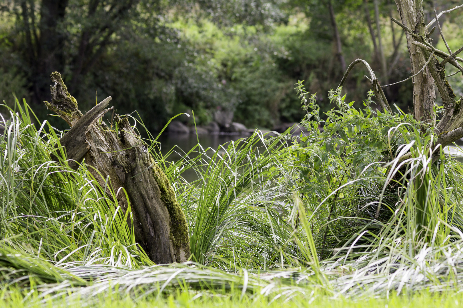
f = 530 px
[request] What's the distance from my viewpoint to the mossy log, in feet? A rough figure will do.
[reply] 7
